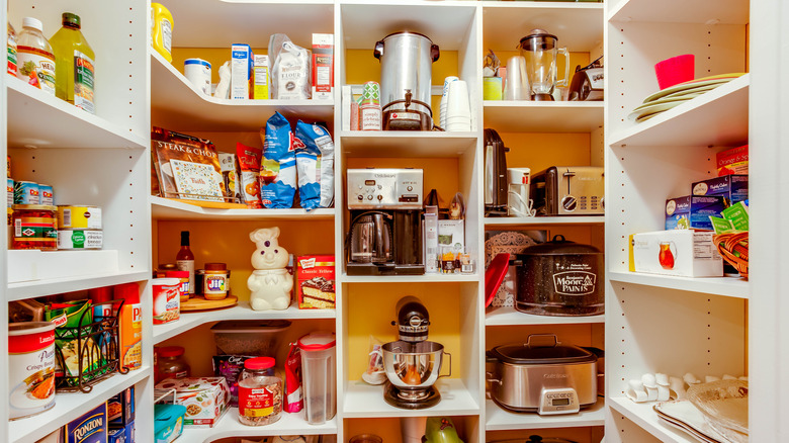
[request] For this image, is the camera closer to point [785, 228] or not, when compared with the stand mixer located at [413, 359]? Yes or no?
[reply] yes
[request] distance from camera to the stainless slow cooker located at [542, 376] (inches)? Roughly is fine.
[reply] 67 inches
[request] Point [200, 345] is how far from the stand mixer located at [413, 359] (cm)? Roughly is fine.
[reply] 85 centimetres
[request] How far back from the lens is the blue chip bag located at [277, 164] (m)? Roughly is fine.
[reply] 1.71 metres
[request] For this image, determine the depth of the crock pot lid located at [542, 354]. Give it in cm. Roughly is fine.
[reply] 180 centimetres
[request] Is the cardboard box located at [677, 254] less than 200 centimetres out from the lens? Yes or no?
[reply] yes
